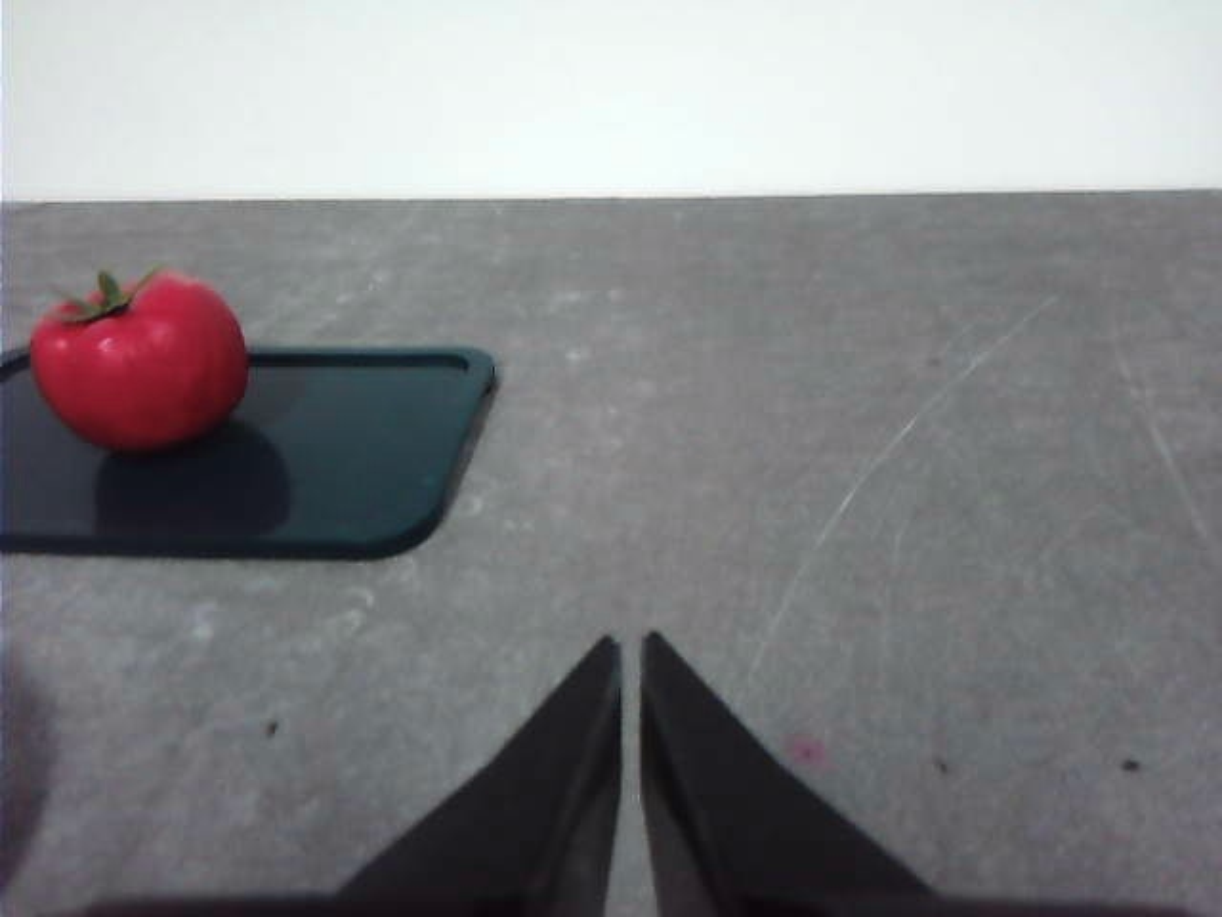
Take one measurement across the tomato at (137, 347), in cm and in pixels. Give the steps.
Real size ~ 7.2 cm
Edges: (136, 282), (141, 450)
Size in the image = sqrt((141 - 136)**2 + (450 - 282)**2) = 168 px
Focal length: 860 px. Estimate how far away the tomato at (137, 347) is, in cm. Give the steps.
Depth = focal length * real size / size in the image = 860 * 7.2 / 168 = 36.9 cm
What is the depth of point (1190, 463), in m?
0.362
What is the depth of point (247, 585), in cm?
31.4
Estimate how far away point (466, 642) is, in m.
0.287
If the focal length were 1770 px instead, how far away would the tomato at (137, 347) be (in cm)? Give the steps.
Depth = focal length * real size / size in the image = 1770 * 7.2 / 168 = 75.9 cm
